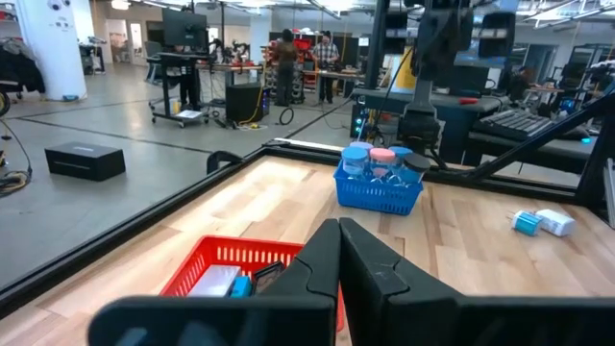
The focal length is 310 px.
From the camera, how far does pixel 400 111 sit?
104.4cm

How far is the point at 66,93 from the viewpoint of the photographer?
466.8 cm

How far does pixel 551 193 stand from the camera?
652mm

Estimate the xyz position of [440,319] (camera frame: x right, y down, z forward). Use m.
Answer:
(0.017, 0.019, 0.040)

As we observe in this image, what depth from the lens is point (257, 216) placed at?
0.50 m

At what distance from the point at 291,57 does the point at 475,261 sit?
4.82 meters

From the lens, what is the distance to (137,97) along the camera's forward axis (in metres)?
5.30

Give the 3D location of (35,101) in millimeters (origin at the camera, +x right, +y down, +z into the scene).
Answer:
(-4324, -1169, 4834)

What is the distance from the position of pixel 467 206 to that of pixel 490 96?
2.564 feet

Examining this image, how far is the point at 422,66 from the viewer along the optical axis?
54.4cm

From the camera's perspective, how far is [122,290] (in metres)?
0.33

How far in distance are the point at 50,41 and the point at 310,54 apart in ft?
12.22

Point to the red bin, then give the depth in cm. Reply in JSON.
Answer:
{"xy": [223, 259], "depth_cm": 34.1}

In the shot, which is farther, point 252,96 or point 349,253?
point 252,96

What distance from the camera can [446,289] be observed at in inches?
2.38

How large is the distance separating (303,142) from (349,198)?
36.3cm

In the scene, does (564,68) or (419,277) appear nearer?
(419,277)

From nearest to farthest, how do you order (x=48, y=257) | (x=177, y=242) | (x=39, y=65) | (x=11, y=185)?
(x=177, y=242)
(x=48, y=257)
(x=11, y=185)
(x=39, y=65)
